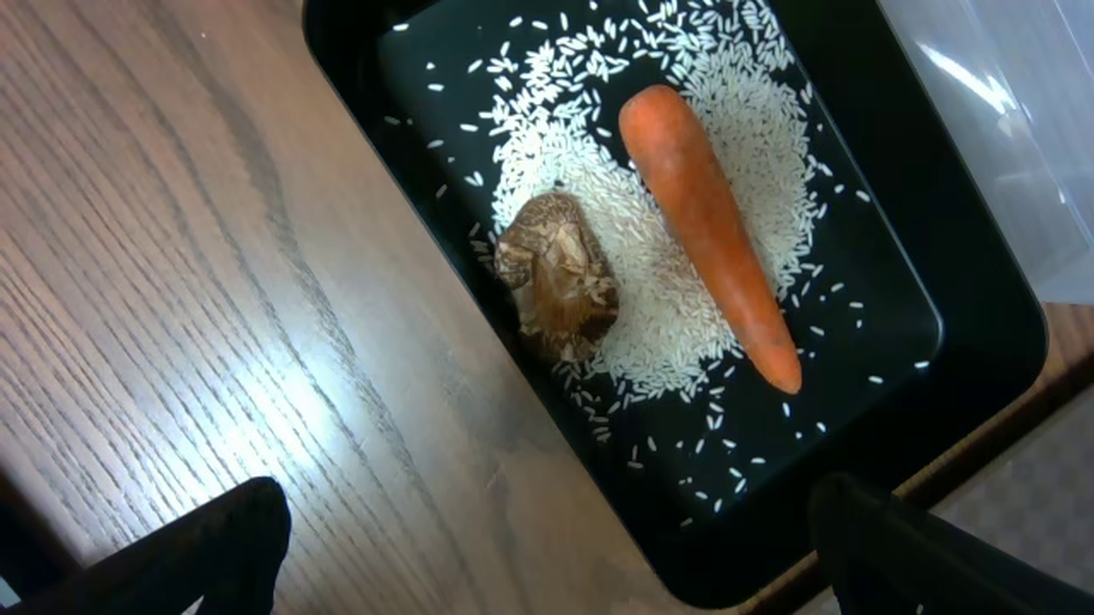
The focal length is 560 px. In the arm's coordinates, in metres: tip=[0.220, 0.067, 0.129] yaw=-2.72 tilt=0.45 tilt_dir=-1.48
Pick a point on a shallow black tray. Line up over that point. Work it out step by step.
Shallow black tray: at (966, 325)
Spot straight below the gripper: (496, 375)
Error right in the image: about 0.210 m
Error up in the image: about 0.023 m
Image right, in the arm's axes = (cos(yaw), sin(yaw)) = (cos(-2.72), sin(-2.72)) = (-0.912, -0.409)
Image up, in the arm's axes = (-sin(yaw), cos(yaw)) = (0.409, -0.912)
Move = error right * image right + error up * image up = 0.210 * (-0.912, -0.409) + 0.023 * (0.409, -0.912) = (-0.182, -0.107) m
Target = tip + move = (0.220, 0.067) + (-0.182, -0.107) = (0.038, -0.040) m
Length of the move = sqrt((-0.182)^2 + (-0.107)^2) = 0.211 m
Lined up before the move (within 0.02 m)? 0.211 >= 0.02, so no
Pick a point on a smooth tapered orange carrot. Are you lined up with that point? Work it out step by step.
Smooth tapered orange carrot: at (710, 231)
Spot straight below the gripper: (496, 375)
Error right in the image: about 0.081 m
Error up in the image: about 0.060 m
Image right, in the arm's axes = (cos(yaw), sin(yaw)) = (cos(-2.72), sin(-2.72)) = (-0.912, -0.409)
Image up, in the arm's axes = (-sin(yaw), cos(yaw)) = (0.409, -0.912)
Move = error right * image right + error up * image up = 0.081 * (-0.912, -0.409) + 0.060 * (0.409, -0.912) = (-0.049, -0.088) m
Target = tip + move = (0.220, 0.067) + (-0.049, -0.088) = (0.171, -0.021) m
Length of the move = sqrt((-0.049)^2 + (-0.088)^2) = 0.101 m
Lined up (within 0.02 m)? 0.101 >= 0.02, so no
